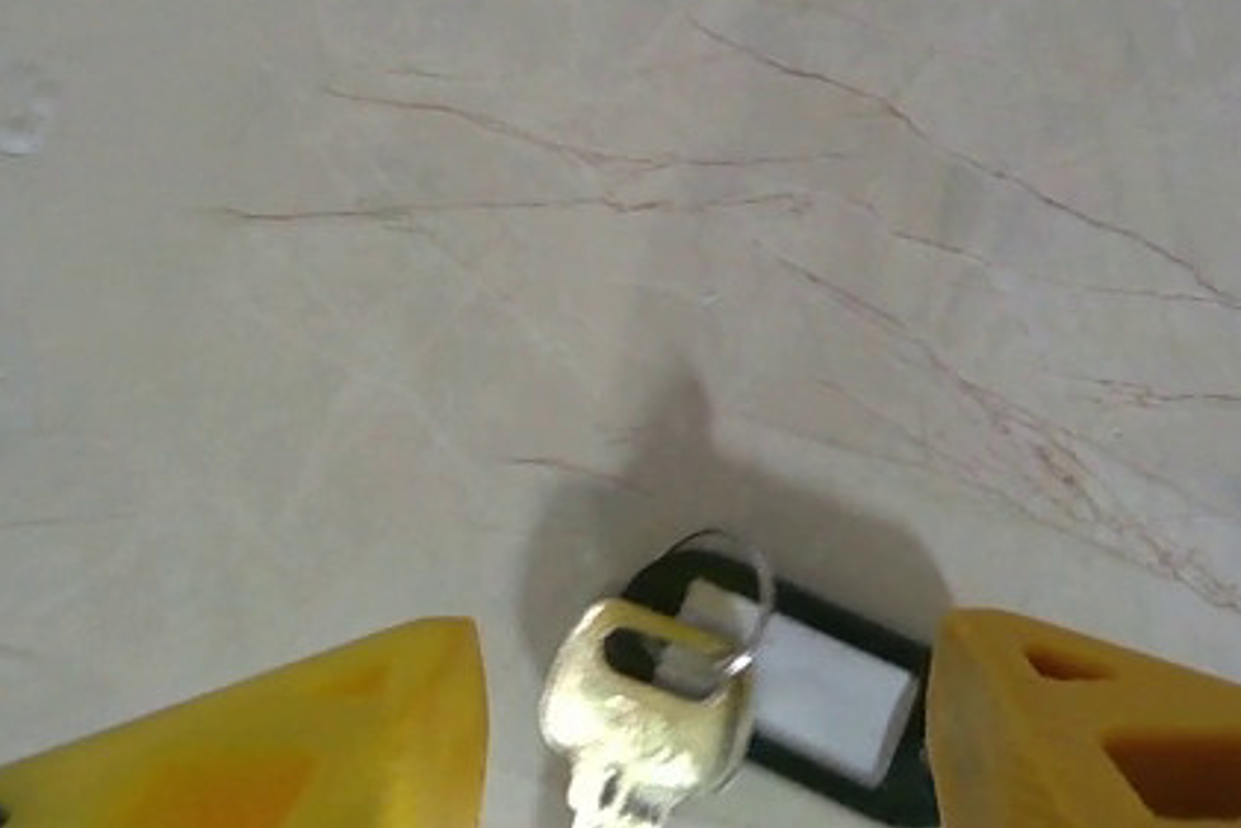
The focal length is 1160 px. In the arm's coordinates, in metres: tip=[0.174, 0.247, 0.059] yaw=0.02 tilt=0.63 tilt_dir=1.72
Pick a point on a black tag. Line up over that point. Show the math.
Black tag: at (841, 717)
Where the gripper would land: (739, 597)
Error right in the picture ≈ 0.013 m
Error up in the picture ≈ -0.014 m
Picture right, in the arm's axes = (cos(yaw), sin(yaw)) = (cos(0.02), sin(0.02)) = (1.000, 0.020)
Picture up, in the arm's axes = (-sin(yaw), cos(yaw)) = (-0.020, 1.000)
Move = error right × picture right + error up × picture up = 0.013 × (1.000, 0.020) + (-0.014) × (-0.020, 1.000) = (0.013, -0.014) m
Goal = tip + move = (0.174, 0.247) + (0.013, -0.014) = (0.187, 0.233) m
Length of the move = √(0.013² + (-0.014)²) = 0.019 m
Lined up before the move (within 0.02 m)? 0.019 < 0.02, so yes
